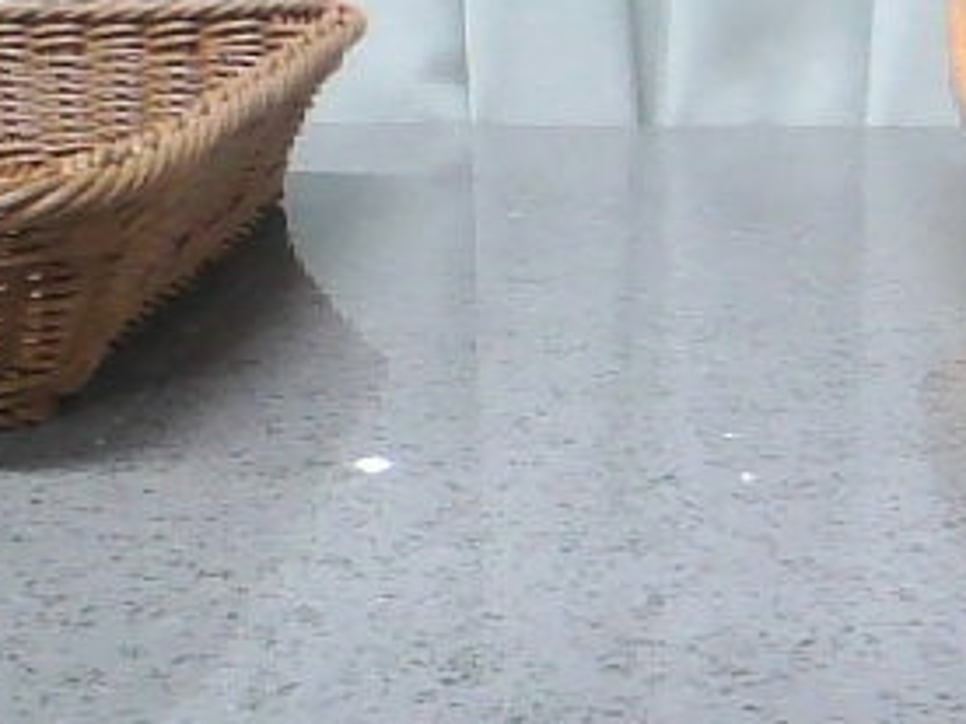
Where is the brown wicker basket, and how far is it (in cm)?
(166, 127), 66.9 cm
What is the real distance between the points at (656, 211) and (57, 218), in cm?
53.7
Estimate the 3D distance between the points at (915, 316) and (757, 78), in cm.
13.9
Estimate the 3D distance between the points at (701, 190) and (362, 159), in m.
0.17
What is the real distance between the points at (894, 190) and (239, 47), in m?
0.33
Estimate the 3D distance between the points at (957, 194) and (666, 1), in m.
0.17
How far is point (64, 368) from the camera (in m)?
0.41
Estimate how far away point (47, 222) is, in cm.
36.4
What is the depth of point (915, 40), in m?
0.82
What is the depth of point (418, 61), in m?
0.83
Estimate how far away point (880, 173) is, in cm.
84.7
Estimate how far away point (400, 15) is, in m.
0.82
